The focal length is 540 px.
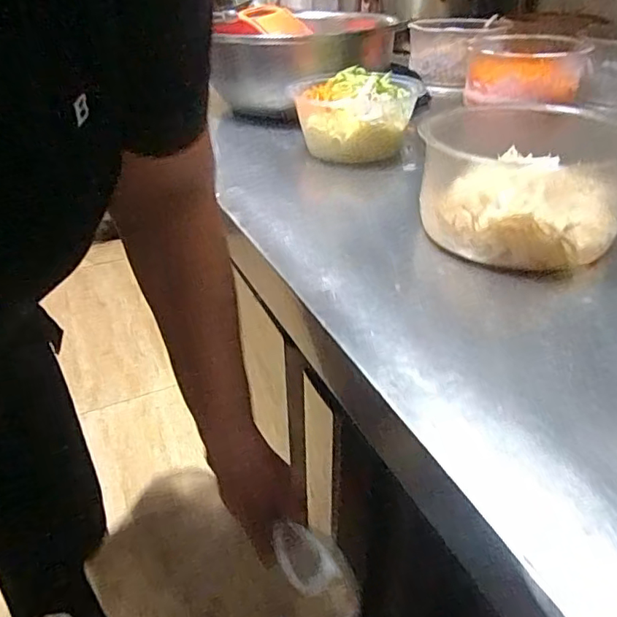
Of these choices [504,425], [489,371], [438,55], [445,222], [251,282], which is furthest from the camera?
[438,55]

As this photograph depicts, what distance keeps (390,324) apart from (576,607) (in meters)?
0.198

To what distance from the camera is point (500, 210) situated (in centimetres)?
41.6

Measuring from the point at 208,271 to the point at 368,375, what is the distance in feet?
0.575

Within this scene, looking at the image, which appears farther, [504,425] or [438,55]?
[438,55]

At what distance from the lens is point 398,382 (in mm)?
331

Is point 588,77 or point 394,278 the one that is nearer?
point 394,278

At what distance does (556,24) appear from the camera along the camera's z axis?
1029mm

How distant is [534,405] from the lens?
31.1 cm

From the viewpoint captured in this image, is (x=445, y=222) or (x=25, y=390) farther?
(x=25, y=390)

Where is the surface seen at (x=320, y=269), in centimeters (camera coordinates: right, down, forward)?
(1.0, -3.2, 44.3)

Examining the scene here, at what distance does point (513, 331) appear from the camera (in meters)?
0.367

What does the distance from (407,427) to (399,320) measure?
0.096 m

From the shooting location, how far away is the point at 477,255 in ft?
1.430

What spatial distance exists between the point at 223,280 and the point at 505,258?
227 mm

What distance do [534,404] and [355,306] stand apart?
0.460 feet

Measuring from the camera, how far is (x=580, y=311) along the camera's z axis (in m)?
0.383

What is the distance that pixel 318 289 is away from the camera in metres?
0.418

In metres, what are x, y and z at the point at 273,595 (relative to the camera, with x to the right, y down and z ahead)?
(-0.031, 0.257, 0.486)

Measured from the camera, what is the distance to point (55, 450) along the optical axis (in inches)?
22.33

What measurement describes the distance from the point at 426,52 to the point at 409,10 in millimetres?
197

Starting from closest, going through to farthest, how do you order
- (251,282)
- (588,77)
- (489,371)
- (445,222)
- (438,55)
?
(489,371)
(445,222)
(251,282)
(588,77)
(438,55)

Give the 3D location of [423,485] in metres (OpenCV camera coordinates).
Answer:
(0.065, 0.099, 0.305)
